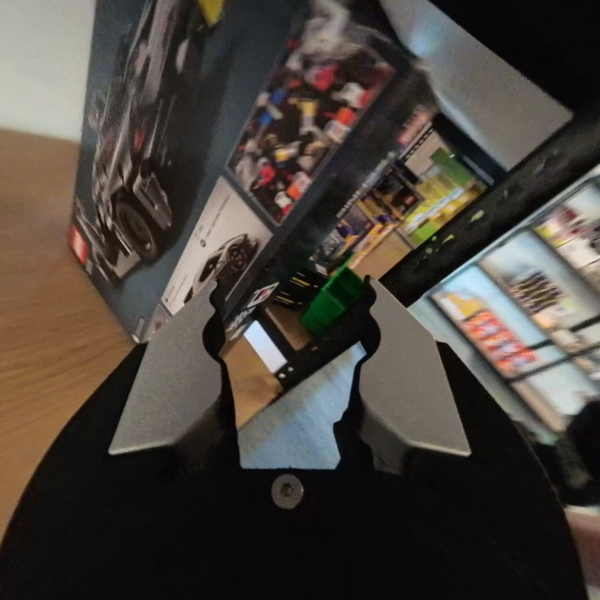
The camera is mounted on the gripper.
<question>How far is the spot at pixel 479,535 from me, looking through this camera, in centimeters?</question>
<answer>4.5</answer>
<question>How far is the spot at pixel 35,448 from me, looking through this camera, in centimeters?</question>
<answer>24.5</answer>
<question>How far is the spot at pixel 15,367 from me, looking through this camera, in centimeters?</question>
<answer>26.9</answer>
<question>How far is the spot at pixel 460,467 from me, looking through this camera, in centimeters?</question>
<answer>5.8</answer>
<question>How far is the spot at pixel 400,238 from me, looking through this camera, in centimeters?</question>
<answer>148.8</answer>
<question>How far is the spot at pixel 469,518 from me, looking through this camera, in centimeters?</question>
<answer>4.7</answer>
